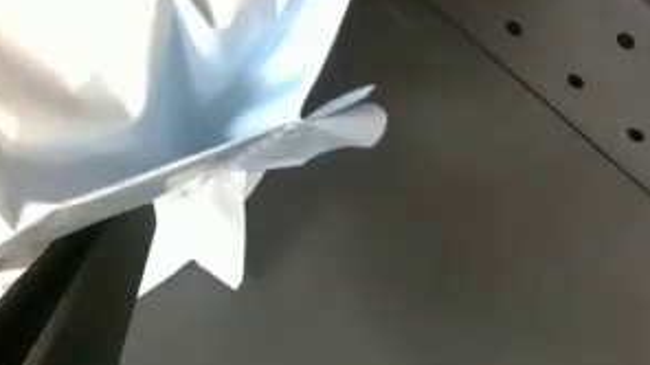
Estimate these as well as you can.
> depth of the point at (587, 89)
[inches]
8.4 in
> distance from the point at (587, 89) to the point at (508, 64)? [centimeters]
2.6 cm
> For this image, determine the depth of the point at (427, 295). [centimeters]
19.1 cm
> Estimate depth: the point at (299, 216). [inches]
7.5 in
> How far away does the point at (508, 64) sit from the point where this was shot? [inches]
8.8 in
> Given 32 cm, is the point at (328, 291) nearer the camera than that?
yes
